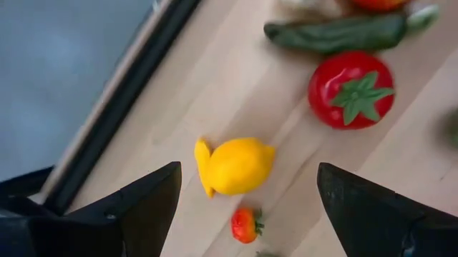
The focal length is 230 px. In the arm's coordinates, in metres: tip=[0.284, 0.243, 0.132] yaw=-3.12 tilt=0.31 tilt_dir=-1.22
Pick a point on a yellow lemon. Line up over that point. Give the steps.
Yellow lemon: at (234, 168)
Going straight down, the gripper lands at: (254, 145)
Error right in the image ≈ -0.017 m
Error up in the image ≈ -0.021 m
Image right, in the arm's axes = (cos(yaw), sin(yaw)) = (cos(-3.12), sin(-3.12)) = (-1.000, -0.022)
Image up, in the arm's axes = (-sin(yaw), cos(yaw)) = (0.022, -1.000)
Move = error right × image right + error up × image up = -0.017 × (-1.000, -0.022) + (-0.021) × (0.022, -1.000) = (0.017, 0.021) m
New position = tip + move = (0.284, 0.243) + (0.017, 0.021) = (0.301, 0.264) m
Distance to move = √(0.017² + 0.021²) = 0.027 m
Lined up to begin with (within 0.02 m)? 0.027 ≥ 0.02, so no
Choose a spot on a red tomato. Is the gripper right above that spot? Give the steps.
Red tomato: at (352, 76)
Going straight down, the gripper lands at: (254, 145)
Error right in the image ≈ 0.078 m
Error up in the image ≈ 0.058 m
Image right, in the arm's axes = (cos(yaw), sin(yaw)) = (cos(-3.12), sin(-3.12)) = (-1.000, -0.022)
Image up, in the arm's axes = (-sin(yaw), cos(yaw)) = (0.022, -1.000)
Move = error right × image right + error up × image up = 0.078 × (-1.000, -0.022) + 0.058 × (0.022, -1.000) = (-0.077, -0.060) m
New position = tip + move = (0.284, 0.243) + (-0.077, -0.060) = (0.207, 0.183) m
Distance to move = √((-0.077)² + (-0.060)²) = 0.098 m
Lined up (within 0.02 m)? 0.098 ≥ 0.02, so no
